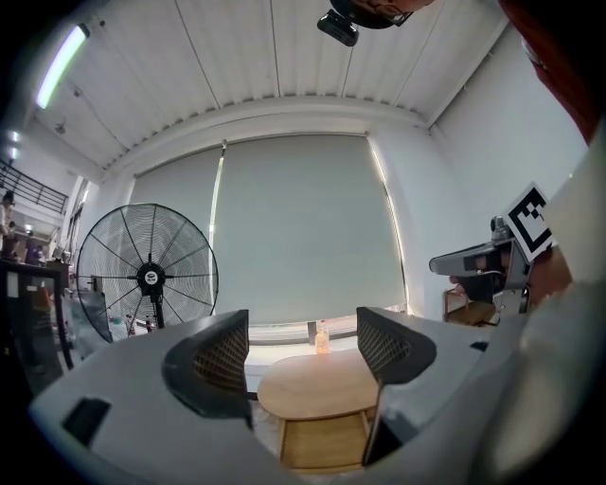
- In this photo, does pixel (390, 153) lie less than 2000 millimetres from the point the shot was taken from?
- Yes.
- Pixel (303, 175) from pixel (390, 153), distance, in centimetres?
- Around 95.4 centimetres.
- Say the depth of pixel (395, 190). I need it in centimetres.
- Around 126.6 centimetres.
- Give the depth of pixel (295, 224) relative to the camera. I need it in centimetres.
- Around 124.7 centimetres.
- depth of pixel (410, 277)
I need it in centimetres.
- Around 114.7 centimetres.
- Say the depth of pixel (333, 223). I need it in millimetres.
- Around 1264 millimetres.
